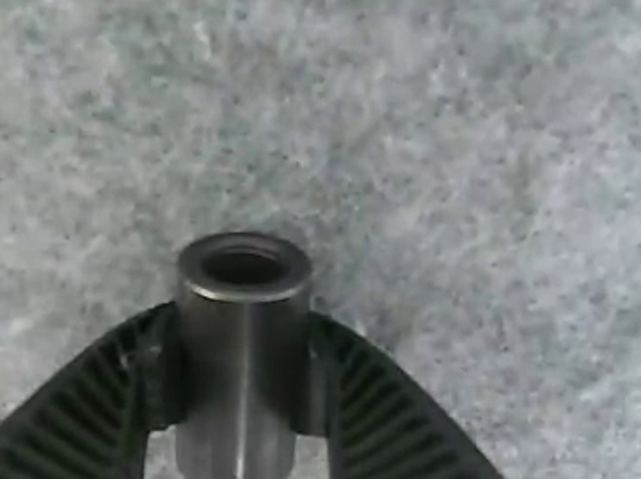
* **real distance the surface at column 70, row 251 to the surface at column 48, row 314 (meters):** 0.012
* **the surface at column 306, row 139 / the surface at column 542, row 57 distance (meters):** 0.036
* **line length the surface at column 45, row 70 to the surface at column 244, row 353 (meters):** 0.049
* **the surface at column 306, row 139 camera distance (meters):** 0.117
